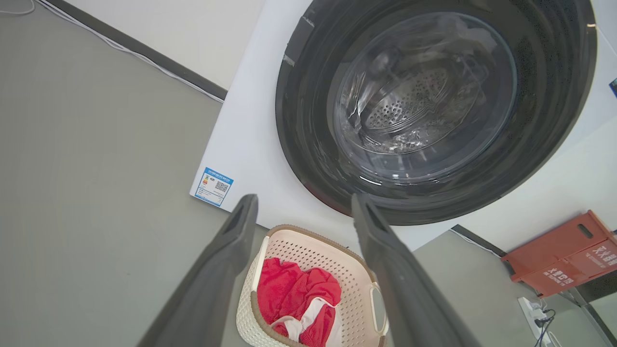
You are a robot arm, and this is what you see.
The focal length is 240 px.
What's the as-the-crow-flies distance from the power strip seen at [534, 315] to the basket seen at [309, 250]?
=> 54 in or so.
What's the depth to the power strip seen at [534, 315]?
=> I'd say 44 in.
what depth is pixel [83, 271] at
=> I'd say 17 in.
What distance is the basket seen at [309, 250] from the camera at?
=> Roughly 24 in from the viewpoint.
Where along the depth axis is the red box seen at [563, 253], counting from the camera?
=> Around 45 in.
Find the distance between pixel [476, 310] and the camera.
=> Roughly 37 in from the viewpoint.
